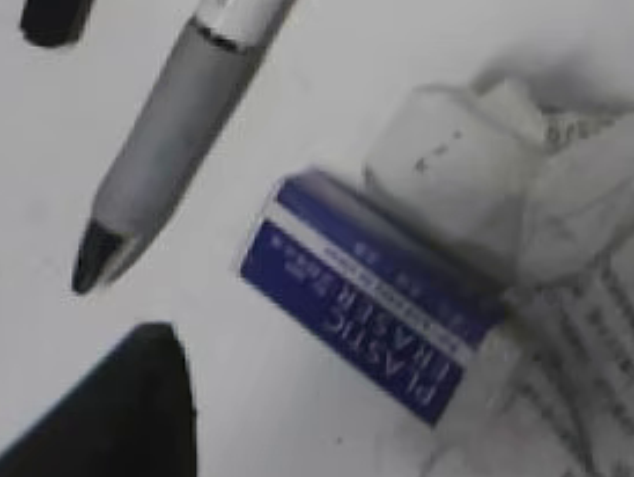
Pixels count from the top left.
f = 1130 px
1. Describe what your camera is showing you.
A blue and white plastic eraser lies on a white surface between a grey-gripped pen and some crumpled printed paper, with dark gripper parts at the left edge.
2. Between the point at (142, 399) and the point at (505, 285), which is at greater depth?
point at (505, 285)
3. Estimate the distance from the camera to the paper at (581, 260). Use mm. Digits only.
164
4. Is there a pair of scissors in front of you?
No, there isn't.
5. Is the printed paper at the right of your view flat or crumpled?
The paper is crumpled.
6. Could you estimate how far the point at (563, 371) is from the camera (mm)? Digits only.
170
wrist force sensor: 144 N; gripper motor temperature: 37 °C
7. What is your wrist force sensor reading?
144 N
